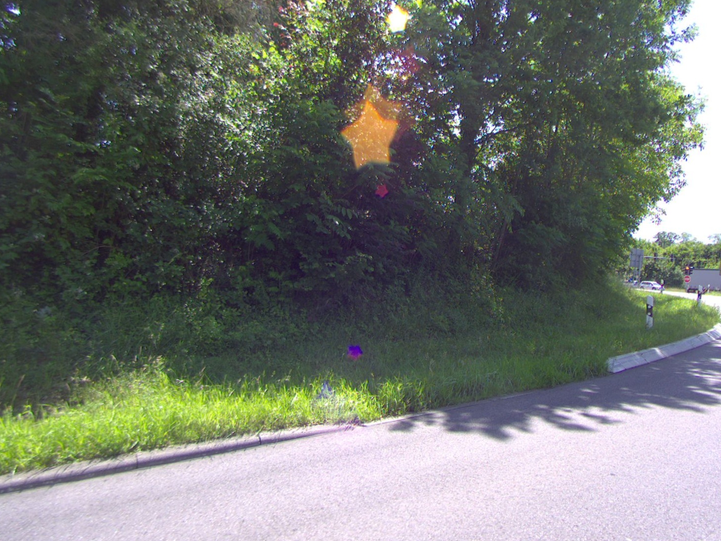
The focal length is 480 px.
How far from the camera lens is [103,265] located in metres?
7.97

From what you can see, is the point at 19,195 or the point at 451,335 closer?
the point at 19,195

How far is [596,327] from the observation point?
1101 centimetres

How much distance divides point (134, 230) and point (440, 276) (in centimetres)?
717

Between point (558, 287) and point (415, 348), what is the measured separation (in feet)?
28.6

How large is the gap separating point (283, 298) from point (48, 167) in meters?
4.12

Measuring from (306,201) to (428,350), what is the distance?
3488 mm

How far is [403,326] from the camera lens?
9.51 metres

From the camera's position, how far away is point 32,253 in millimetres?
7669

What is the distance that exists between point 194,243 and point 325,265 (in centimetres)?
253

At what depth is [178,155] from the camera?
316 inches

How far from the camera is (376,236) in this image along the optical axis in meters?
8.95

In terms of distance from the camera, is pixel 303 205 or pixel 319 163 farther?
pixel 303 205

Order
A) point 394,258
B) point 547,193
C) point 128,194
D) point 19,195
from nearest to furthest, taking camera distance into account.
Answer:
point 19,195 < point 128,194 < point 394,258 < point 547,193

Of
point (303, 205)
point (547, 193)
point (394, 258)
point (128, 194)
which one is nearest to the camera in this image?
point (128, 194)

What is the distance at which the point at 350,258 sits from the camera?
9.04 m

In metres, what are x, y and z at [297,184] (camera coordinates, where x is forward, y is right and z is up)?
(8.46, -1.10, 1.45)

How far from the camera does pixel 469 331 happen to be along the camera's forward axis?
399 inches

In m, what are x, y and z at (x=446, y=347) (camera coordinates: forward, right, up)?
(8.70, 1.55, -1.32)

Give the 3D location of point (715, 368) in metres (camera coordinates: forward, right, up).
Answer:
(7.65, 5.66, -1.50)

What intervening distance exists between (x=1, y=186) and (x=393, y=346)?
20.9 ft

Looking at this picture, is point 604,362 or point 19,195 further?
point 604,362

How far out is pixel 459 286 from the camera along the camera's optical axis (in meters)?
11.8
